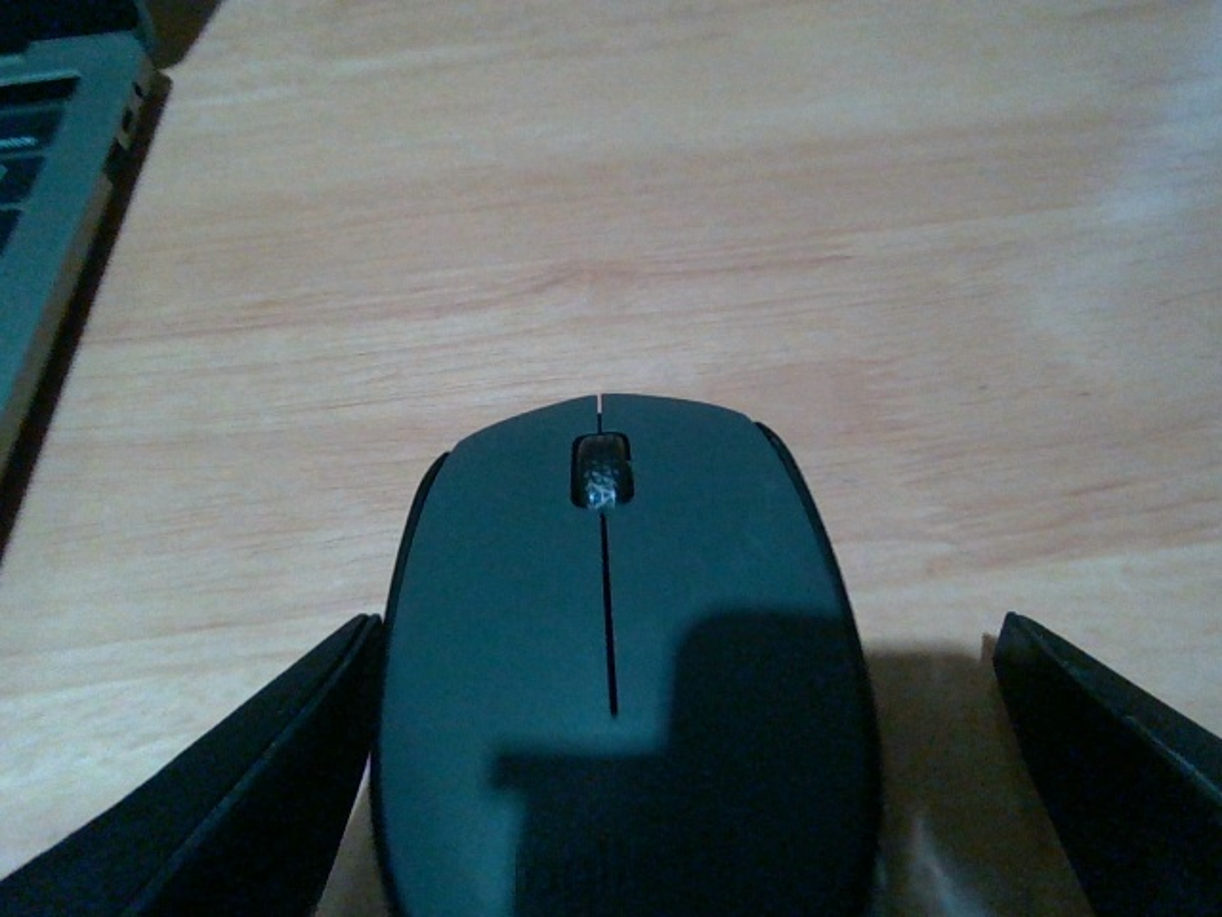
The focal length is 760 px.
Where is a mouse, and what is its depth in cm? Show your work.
Location: (627, 671)
Endpoints: (384, 655), (862, 655)
Size in pixels = 862 - 384 = 478 px
Physical size: about 5.5 cm
Distance = focal length * physical size / size in pixels = 760 * 5.5 / 478 = 8.7 cm
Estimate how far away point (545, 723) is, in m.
0.079
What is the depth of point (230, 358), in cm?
15.1
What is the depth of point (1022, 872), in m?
0.095
